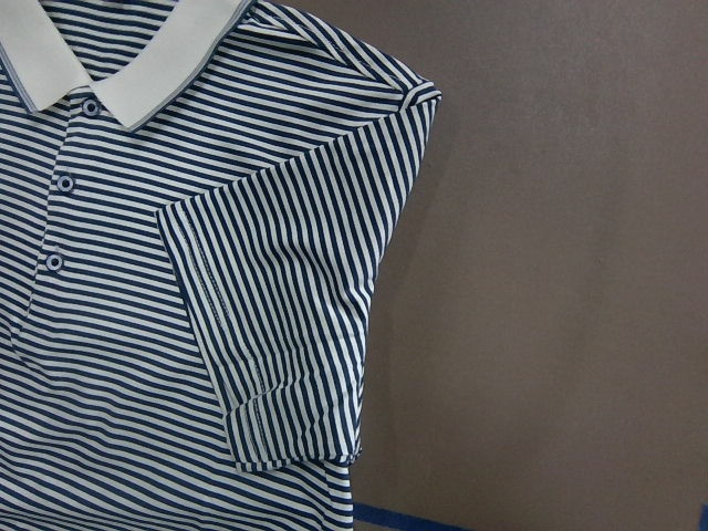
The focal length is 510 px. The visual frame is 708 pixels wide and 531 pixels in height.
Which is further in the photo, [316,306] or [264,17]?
[264,17]

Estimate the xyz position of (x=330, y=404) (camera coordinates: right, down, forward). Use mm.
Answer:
(-14, 75, 274)

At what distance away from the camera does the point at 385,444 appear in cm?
29.1

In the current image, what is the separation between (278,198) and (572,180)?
16.6 cm

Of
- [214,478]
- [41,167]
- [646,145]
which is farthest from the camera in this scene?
[41,167]

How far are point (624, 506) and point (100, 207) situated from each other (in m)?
0.34

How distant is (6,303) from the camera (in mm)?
322

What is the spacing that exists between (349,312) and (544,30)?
192mm

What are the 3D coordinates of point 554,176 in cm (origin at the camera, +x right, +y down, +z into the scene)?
(11.0, -4.8, 28.2)

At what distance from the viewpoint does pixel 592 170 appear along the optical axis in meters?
0.28

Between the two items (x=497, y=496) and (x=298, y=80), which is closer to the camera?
(x=497, y=496)

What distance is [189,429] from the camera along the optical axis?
0.986 ft

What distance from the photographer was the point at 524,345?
28.1 centimetres

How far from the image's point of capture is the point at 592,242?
278 millimetres

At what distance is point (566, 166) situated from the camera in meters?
0.28

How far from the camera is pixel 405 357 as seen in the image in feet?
0.95

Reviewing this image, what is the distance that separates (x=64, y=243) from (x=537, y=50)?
301mm

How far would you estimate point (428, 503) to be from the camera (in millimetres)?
286

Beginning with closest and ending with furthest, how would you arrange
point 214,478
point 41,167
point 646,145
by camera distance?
point 646,145 < point 214,478 < point 41,167

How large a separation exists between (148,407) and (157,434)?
0.02 metres

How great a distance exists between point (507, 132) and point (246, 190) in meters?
0.15

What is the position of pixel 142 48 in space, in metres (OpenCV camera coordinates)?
(-0.133, -0.134, 0.318)
